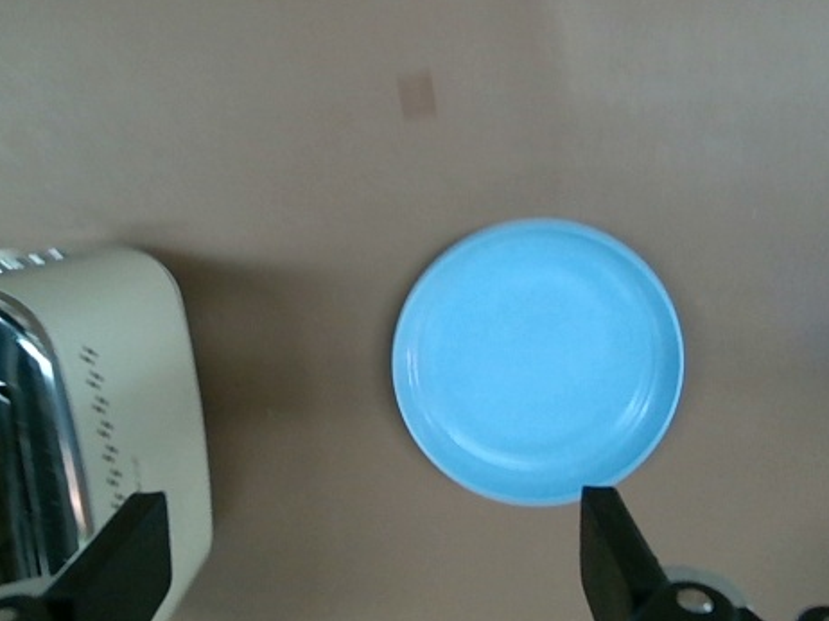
(1) How far do the fingertips need to slide left or right to match up with the blue plate located at (539, 358) (centimeters)?
Solution: Something like 9.1 cm right.
(2) How far apart sideways are the gripper tips and the toaster located at (20, 386), and in what direction (centimeters)?
Solution: Approximately 17.6 cm left.
(3) Advance the TCP 30 cm along its approach direction: would it remain short of the toaster located at (20, 386)? True or false?
Solution: False.
